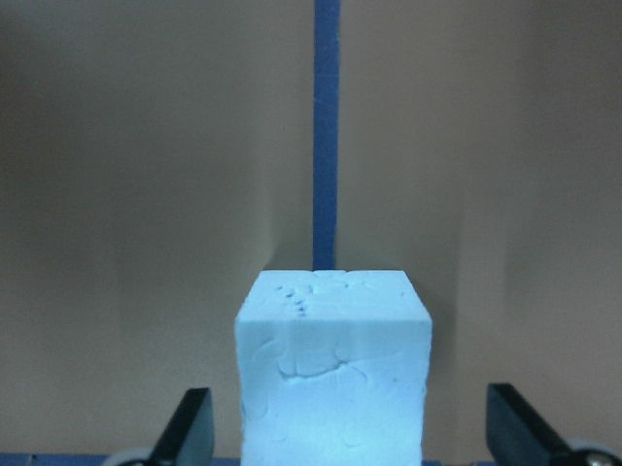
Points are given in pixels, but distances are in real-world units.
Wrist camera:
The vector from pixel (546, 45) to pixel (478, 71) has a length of 0.027 m.
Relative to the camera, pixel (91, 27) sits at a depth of 0.178 m.
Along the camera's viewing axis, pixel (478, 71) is 0.176 m out.
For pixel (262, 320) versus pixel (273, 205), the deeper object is pixel (273, 205).
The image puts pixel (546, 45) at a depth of 0.173 m.
